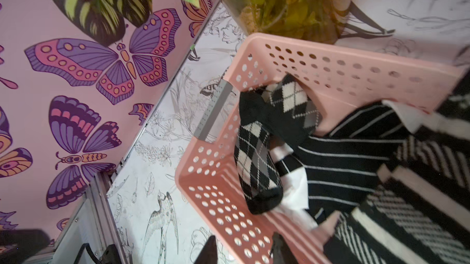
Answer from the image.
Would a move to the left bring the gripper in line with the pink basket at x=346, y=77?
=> No
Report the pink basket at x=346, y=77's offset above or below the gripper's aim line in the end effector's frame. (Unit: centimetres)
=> 6.6 cm up
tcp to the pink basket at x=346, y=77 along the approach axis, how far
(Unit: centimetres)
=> 13.5 cm
